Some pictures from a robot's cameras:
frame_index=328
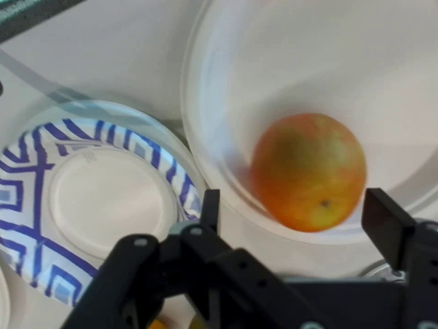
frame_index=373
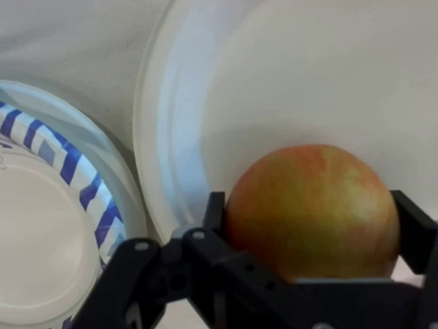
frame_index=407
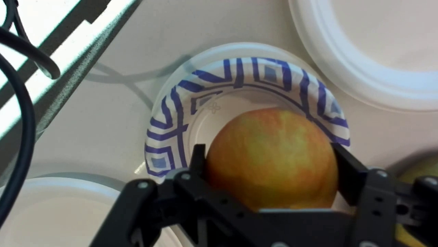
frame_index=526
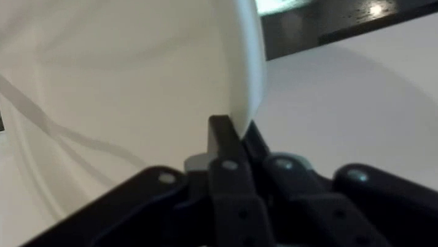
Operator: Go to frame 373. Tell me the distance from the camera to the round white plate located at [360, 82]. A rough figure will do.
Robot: about 16 cm
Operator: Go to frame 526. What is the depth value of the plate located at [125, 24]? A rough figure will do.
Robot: about 20 cm
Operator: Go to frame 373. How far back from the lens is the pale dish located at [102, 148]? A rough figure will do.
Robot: about 17 cm
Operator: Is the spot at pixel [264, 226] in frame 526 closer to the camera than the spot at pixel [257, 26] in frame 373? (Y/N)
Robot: Y
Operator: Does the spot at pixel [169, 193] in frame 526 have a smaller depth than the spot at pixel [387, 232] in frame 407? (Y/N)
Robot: N
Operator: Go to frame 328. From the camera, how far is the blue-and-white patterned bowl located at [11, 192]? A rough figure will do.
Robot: about 25 cm
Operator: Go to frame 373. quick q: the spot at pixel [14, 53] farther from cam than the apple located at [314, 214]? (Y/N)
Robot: Y
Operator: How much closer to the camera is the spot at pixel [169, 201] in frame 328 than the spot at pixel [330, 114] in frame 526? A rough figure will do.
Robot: 9 cm
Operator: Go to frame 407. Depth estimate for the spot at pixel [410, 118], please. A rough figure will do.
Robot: about 21 cm
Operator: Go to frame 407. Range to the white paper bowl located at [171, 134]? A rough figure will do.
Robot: about 19 cm
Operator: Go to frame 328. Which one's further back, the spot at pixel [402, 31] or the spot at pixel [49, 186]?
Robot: the spot at pixel [49, 186]
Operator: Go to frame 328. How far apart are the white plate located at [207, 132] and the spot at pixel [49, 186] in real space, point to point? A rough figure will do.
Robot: about 13 cm
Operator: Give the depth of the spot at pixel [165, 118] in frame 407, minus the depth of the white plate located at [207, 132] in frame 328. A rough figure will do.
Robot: -5 cm
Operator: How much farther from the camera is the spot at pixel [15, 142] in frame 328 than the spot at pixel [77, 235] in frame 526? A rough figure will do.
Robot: 13 cm
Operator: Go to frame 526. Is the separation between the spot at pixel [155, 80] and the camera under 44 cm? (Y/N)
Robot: Y
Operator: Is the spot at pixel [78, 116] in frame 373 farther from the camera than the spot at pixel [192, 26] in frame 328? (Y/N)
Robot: N
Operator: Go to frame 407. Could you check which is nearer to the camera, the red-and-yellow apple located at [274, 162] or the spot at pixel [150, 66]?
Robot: the red-and-yellow apple located at [274, 162]
